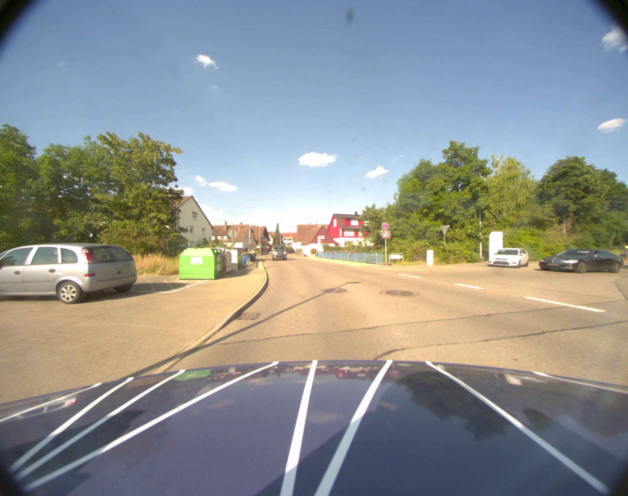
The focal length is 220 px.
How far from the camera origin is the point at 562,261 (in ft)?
45.3

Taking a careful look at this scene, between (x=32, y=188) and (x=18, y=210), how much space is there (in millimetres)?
1875

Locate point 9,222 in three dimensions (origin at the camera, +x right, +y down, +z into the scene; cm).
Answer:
(-2094, -193, 1512)

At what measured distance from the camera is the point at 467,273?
1373cm

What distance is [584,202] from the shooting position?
135 ft

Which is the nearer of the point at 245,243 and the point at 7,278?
the point at 7,278

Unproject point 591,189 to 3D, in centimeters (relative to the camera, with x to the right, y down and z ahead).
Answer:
(5114, -1135, 4083)

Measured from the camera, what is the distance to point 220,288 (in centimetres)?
864

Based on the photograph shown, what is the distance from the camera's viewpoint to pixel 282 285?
10.0 meters

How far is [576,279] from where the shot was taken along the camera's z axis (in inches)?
445

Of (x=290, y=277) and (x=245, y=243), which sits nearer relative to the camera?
(x=290, y=277)

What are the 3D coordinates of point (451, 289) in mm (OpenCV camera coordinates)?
(5119, 1473, 8292)

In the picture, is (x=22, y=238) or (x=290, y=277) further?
(x=22, y=238)

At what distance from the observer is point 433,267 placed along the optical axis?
16462 millimetres

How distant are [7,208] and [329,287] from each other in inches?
1034

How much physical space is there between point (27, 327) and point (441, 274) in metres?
16.2

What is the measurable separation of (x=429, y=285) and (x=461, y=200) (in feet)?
58.6

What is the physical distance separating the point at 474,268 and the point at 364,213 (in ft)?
51.1

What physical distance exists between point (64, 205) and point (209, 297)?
79.1 feet

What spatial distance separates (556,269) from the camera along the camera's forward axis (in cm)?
1402

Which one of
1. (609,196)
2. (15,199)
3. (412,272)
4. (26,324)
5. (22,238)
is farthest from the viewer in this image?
(609,196)

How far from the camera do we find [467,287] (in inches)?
336

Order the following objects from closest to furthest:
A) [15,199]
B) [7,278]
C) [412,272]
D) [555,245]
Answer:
[7,278], [412,272], [15,199], [555,245]
